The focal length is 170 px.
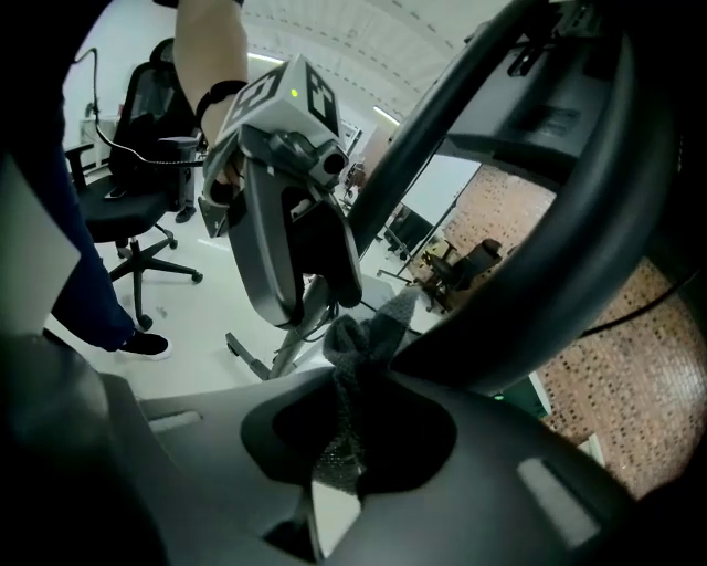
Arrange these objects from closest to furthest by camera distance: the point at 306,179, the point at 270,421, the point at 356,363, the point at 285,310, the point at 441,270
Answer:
the point at 270,421, the point at 285,310, the point at 356,363, the point at 306,179, the point at 441,270

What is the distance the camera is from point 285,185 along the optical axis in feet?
0.301

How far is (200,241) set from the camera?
3.136 feet

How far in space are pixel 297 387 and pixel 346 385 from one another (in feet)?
0.095

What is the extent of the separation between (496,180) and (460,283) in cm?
196.4

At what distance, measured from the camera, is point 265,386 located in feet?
0.217

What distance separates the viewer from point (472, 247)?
231.4 centimetres

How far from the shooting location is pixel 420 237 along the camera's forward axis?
2.482m

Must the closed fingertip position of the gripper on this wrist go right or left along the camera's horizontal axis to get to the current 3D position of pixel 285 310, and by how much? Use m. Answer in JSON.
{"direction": "left", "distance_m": 0.024}

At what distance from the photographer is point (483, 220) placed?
2198 millimetres

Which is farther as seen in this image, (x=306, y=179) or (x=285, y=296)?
(x=306, y=179)

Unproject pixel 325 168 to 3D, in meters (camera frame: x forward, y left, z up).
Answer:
(0.118, 0.023, 0.092)

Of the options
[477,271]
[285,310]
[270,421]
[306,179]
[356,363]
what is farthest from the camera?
[477,271]

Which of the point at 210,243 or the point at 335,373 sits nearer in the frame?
the point at 335,373

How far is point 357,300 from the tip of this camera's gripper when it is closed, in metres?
0.051

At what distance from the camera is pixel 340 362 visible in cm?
9.1

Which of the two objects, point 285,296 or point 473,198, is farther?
point 473,198

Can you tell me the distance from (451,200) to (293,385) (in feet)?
7.114

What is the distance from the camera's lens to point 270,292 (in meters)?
0.072

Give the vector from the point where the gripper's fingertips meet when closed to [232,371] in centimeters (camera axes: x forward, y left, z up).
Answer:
(46.2, 50.8, -32.2)

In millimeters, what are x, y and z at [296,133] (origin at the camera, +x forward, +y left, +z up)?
(92, 41, 107)

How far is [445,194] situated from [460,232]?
3.573ft

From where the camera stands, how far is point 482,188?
221.3 cm

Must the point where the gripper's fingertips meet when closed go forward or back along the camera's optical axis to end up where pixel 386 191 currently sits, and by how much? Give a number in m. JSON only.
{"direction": "forward", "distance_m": 0.086}

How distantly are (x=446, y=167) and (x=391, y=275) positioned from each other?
5.218ft

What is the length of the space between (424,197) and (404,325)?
2.331 metres

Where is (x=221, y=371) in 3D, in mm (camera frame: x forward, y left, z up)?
(540, 552, -369)
